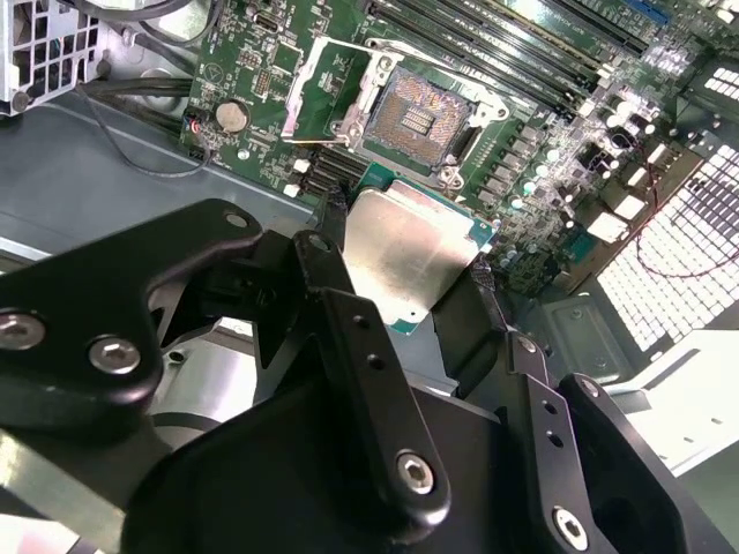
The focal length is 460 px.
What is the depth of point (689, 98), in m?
0.284
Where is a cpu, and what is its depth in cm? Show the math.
Pixel: (403, 246)
Opposite edges: (357, 196), (451, 284)
Span in the image = √((451 - 357)² + (284 - 196)²) = 129 px
True span ≈ 4.1 cm
Distance from the camera = focal length × true span / span in the image = 460 × 4.1 / 129 = 14.6 cm
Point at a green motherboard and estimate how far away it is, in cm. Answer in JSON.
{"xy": [248, 60], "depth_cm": 28.6}
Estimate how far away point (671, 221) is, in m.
0.286
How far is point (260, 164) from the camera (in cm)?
32.7
